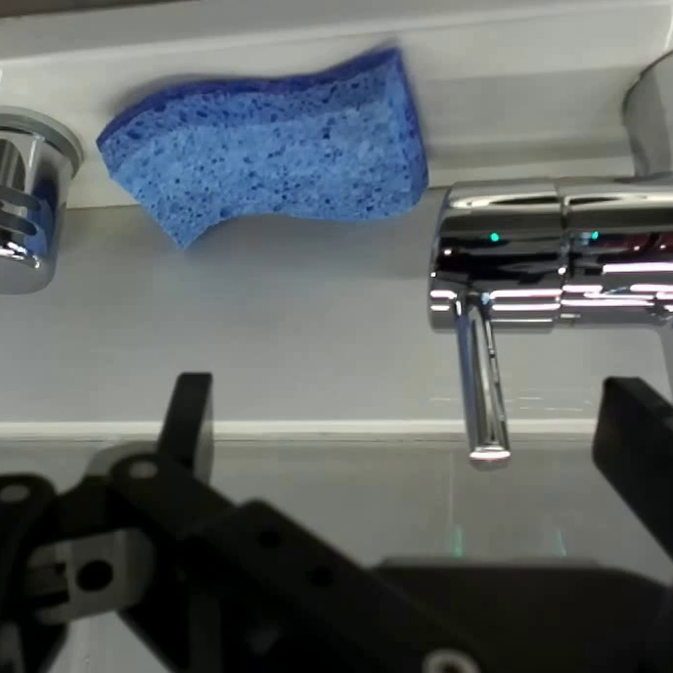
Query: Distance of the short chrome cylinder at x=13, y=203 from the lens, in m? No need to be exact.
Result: 0.26
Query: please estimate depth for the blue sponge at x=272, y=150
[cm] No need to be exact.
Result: 26
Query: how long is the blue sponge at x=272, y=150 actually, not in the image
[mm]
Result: 109
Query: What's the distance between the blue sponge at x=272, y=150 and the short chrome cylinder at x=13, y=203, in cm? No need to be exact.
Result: 10
